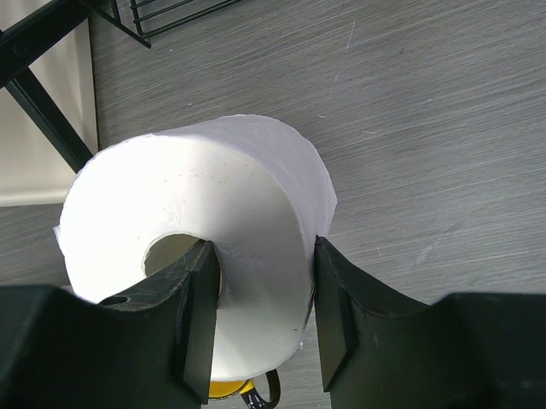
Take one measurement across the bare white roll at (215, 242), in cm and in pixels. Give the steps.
True span ≈ 9.8 cm
Edge pixels: (64, 204), (311, 266)
Span in pixels = √((311 - 64)² + (266 - 204)²) = 255 px
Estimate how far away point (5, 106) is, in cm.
38.8
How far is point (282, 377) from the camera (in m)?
0.35
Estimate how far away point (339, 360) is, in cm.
9.3
